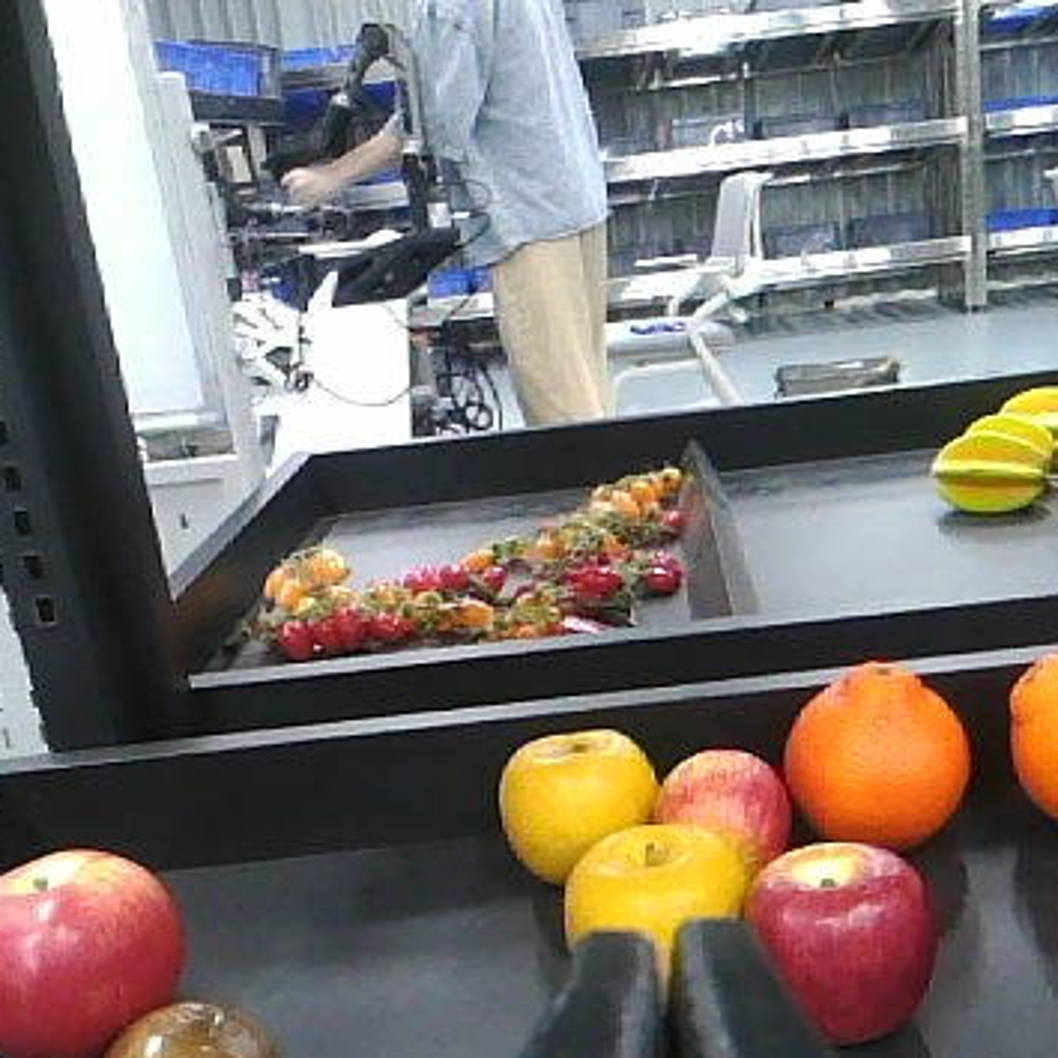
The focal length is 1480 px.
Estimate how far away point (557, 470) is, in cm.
157.3
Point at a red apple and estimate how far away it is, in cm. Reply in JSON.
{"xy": [70, 942], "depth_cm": 61.7}
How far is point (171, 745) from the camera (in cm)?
82.2
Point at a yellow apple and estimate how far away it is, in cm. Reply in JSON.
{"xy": [572, 790], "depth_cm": 73.3}
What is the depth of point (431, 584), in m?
1.219
